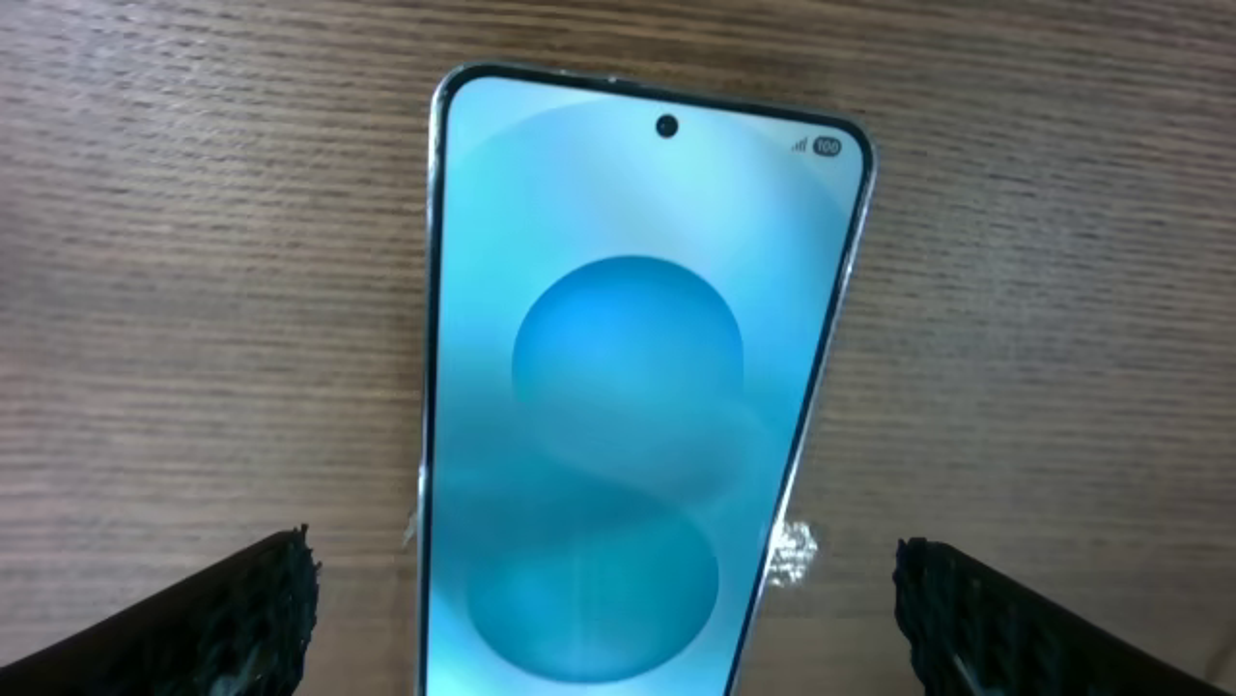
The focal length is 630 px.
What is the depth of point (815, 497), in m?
0.140
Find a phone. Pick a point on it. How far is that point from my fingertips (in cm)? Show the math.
Where the fingertips would meet: pixel (613, 572), depth ~ 9.5 cm
Phone: pixel (649, 209), depth ~ 10.1 cm
Ahead = object depth - fingertip depth = 10.1 - 9.5 = 0.6 cm
Right of the fingertips ~ 0.6 cm
Down from the fingertips ~ -5.6 cm
Total distance = sqrt(ahead**2 + right**2 + down**2) = sqrt(0.6**2 + 0.6**2 + (-5.6)**2) = 5.7 cm
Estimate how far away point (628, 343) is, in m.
0.108
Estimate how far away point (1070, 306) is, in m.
0.130
